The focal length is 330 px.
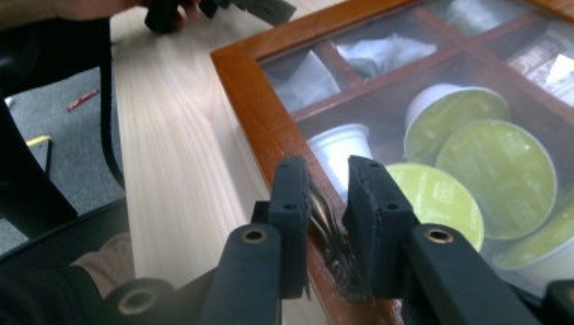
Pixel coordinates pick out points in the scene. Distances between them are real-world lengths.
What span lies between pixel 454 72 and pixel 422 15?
0.175 feet

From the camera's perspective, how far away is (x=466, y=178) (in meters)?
0.149

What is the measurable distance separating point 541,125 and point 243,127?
13.7 centimetres

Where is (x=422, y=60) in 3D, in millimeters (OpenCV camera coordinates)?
(74, -56, 177)

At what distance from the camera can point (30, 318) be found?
24.2 cm

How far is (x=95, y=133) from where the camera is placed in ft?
4.410

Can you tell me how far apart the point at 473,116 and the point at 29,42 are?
14.03 inches

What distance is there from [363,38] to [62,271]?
0.307m

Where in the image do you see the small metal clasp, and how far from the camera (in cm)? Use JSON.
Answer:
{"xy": [326, 227], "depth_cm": 10.1}

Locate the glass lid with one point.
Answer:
[460, 97]

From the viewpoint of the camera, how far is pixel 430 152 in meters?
0.163

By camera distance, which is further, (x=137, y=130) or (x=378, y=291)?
(x=137, y=130)

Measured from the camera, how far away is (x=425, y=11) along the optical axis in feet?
0.666

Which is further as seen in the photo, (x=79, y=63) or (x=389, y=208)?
(x=79, y=63)

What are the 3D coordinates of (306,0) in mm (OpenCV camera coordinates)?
(21, -168, 338)

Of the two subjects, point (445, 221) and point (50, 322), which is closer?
point (445, 221)

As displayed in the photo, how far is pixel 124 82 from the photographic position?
1.012 feet

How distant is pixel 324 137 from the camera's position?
0.504ft

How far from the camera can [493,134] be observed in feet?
0.456
